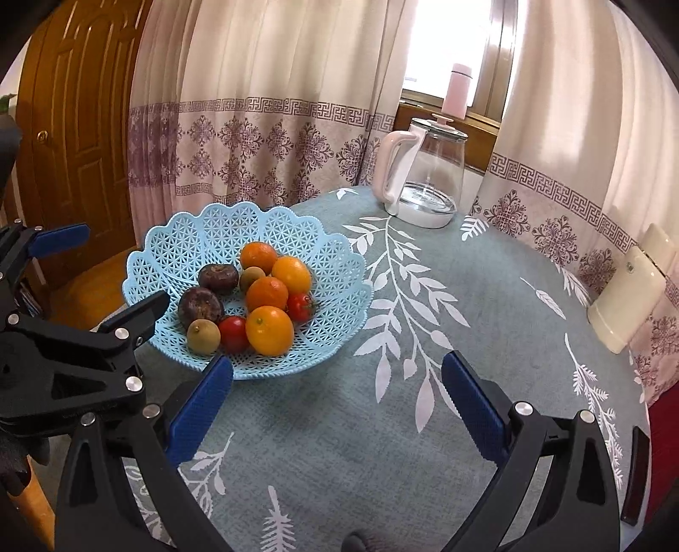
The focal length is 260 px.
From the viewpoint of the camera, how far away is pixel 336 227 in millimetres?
379

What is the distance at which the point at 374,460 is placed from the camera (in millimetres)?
149

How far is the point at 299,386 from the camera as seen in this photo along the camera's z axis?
18.9cm

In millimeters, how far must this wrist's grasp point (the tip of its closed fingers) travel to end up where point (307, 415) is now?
77

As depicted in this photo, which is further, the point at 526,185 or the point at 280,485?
the point at 526,185

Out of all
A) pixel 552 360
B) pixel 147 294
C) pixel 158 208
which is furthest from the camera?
pixel 158 208

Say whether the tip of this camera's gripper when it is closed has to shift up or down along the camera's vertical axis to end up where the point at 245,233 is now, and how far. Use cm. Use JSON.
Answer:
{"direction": "up", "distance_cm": 9.0}

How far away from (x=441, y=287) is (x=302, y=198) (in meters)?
0.575

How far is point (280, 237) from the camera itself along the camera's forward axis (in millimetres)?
293

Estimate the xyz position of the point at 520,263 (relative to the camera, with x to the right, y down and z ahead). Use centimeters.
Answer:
(35.5, -3.2, 41.5)

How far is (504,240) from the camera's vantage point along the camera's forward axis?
478 mm

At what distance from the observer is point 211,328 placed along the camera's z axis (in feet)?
0.557

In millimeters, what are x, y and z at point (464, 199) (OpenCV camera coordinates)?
(322, -204, 589)

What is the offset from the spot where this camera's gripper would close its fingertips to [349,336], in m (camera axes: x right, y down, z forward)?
(0.007, 0.003, 0.051)

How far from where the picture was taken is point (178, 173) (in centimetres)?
96.4

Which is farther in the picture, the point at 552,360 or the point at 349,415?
the point at 552,360

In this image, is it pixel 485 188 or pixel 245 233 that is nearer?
pixel 245 233

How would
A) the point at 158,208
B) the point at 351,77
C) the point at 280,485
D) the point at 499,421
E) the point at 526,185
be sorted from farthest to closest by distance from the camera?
1. the point at 158,208
2. the point at 351,77
3. the point at 526,185
4. the point at 280,485
5. the point at 499,421

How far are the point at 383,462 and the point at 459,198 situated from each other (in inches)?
19.49

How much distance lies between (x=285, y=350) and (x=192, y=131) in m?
1.152

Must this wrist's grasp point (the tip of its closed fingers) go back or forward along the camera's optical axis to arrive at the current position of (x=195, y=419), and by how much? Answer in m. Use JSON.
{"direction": "back", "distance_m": 0.057}

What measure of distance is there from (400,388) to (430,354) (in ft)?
0.173

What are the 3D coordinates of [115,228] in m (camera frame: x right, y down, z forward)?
(-1.447, -0.332, 1.222)

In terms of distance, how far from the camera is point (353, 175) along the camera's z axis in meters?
0.666

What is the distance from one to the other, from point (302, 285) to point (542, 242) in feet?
2.015

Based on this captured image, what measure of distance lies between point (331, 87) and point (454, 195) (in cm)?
43.3

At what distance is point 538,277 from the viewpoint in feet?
1.269
